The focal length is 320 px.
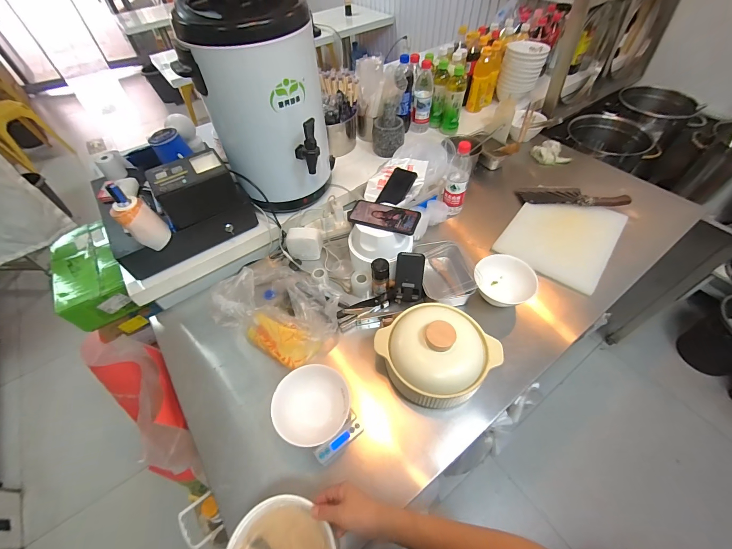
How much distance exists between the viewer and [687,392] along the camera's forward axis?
4.643 feet

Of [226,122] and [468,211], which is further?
[468,211]

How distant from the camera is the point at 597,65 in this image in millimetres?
1361

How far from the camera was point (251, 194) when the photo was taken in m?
0.880

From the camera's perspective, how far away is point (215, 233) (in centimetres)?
83.1

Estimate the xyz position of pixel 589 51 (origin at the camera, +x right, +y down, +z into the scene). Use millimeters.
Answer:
(978, -978, 1387)

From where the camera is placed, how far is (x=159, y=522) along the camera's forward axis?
1.326 meters

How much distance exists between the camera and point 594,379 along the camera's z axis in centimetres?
145.6

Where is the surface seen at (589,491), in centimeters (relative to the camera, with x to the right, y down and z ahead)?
(93.6, 90.8, 132.5)

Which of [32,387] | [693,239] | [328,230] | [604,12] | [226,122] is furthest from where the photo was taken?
[32,387]

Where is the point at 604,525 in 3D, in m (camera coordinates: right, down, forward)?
(0.961, 1.014, 1.277)

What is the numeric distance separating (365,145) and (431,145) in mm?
270

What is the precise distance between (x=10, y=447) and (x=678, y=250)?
2.979 metres

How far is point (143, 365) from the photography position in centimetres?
77.6

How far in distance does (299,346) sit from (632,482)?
5.055 ft

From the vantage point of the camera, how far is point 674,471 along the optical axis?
126.8 centimetres

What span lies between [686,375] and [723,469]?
0.378m

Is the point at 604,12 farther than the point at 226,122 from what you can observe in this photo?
Yes

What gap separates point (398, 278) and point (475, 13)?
2.326 meters

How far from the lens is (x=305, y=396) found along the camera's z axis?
1.998 feet

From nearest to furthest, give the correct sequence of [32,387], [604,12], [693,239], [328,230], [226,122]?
1. [226,122]
2. [328,230]
3. [693,239]
4. [604,12]
5. [32,387]

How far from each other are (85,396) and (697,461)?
274.0cm
